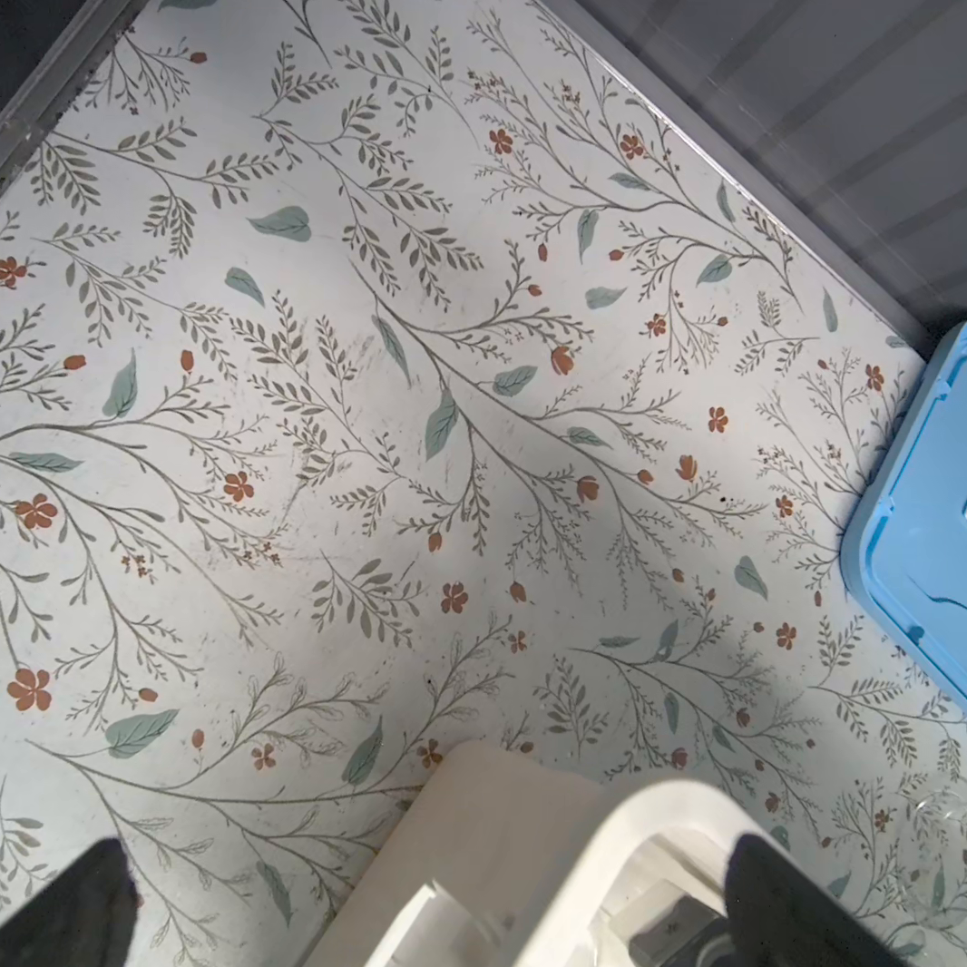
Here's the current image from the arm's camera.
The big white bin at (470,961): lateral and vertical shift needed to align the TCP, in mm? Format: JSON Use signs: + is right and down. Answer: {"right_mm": 14, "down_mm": 96}
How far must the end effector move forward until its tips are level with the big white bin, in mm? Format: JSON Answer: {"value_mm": 43}
